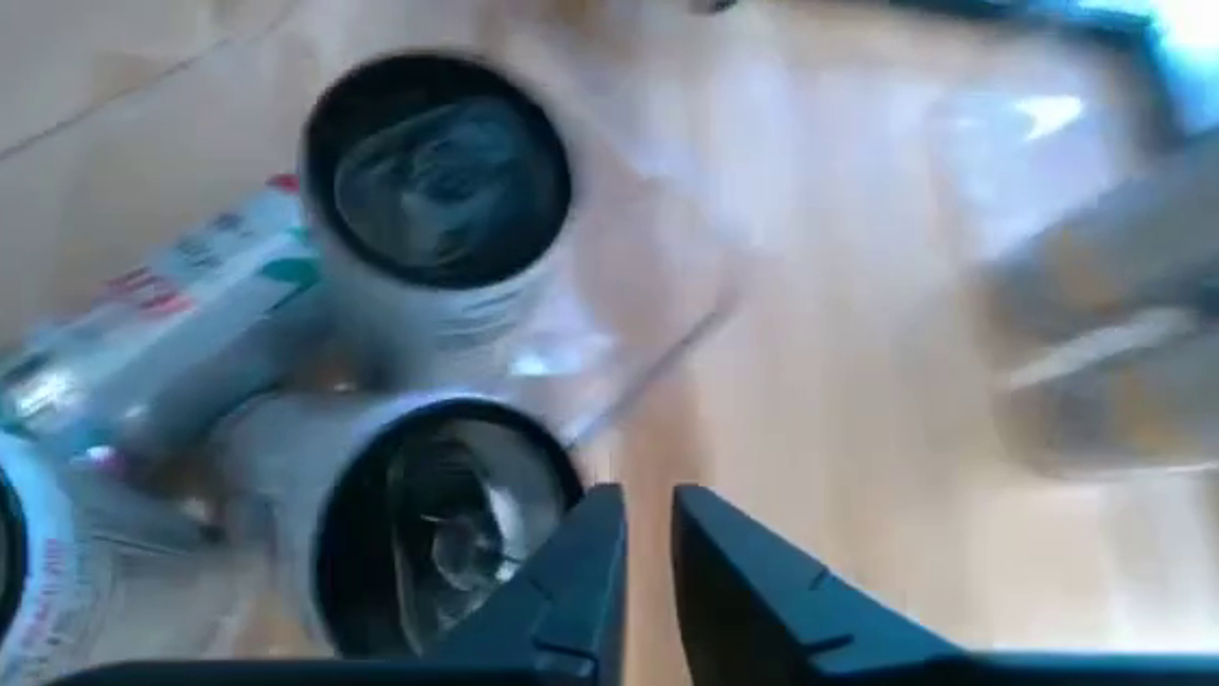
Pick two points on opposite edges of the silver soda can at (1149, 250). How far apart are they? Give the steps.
True size ~ 6.0 cm
Edge pixels: (1120, 186), (1174, 305)
Apparent size = sqrt((1174 - 1120)**2 + (305 - 186)**2) = 131 px
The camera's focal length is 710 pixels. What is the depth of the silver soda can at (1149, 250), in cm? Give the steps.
Distance = focal length * true size / apparent size = 710 * 6.0 / 131 = 32.5 cm
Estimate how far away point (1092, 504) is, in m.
0.36
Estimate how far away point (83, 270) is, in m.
0.27
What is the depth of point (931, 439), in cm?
34.7
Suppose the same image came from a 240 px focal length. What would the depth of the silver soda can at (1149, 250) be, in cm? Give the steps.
Distance = focal length * true size / apparent size = 240 * 6.0 / 131 = 11.0 cm
